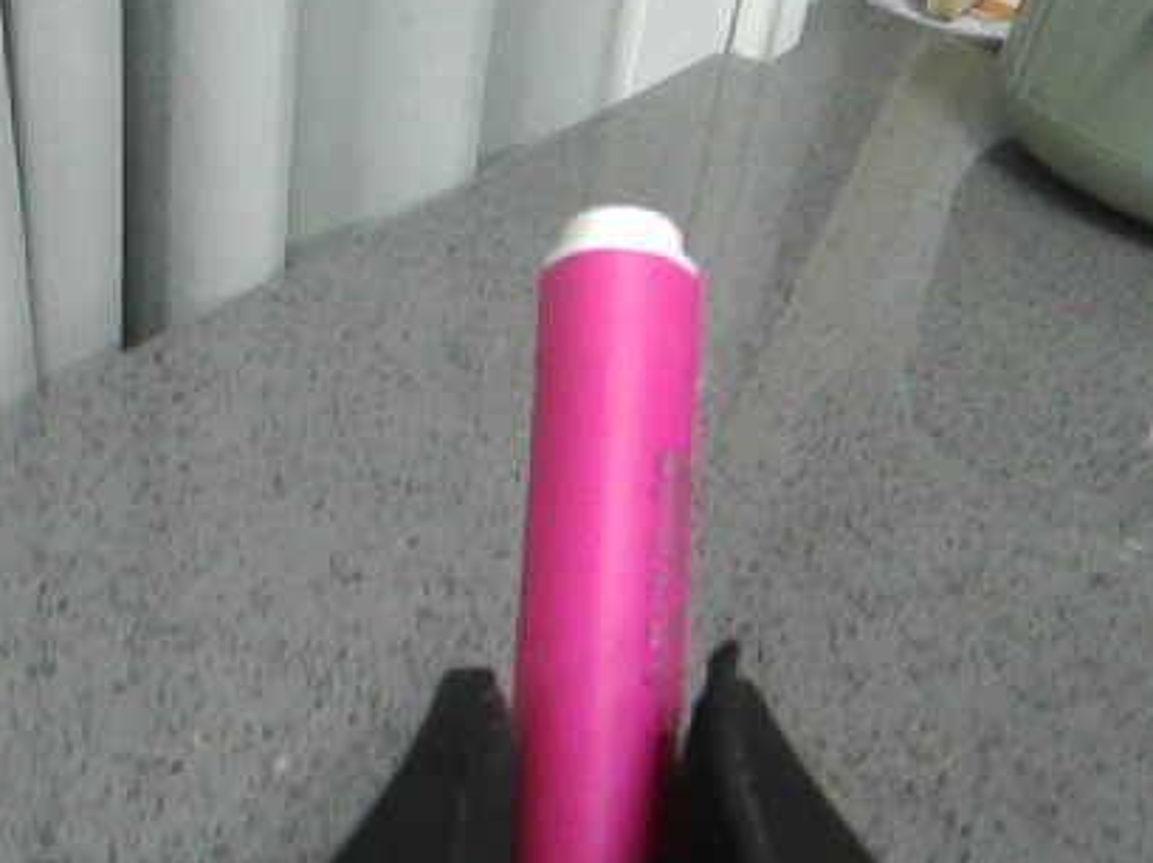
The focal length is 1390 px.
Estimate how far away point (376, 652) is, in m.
0.311
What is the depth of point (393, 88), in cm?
51.5
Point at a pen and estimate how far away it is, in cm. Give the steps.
Pixel: (607, 579)
Opposite edges: (516, 657), (682, 665)
Span in pixels = √((682 − 516)² + (665 − 657)²) = 166 px
Actual span ≈ 1.4 cm
Depth = focal length × actual span / span in pixels = 1390 × 1.4 / 166 = 11.7 cm
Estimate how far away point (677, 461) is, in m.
0.119
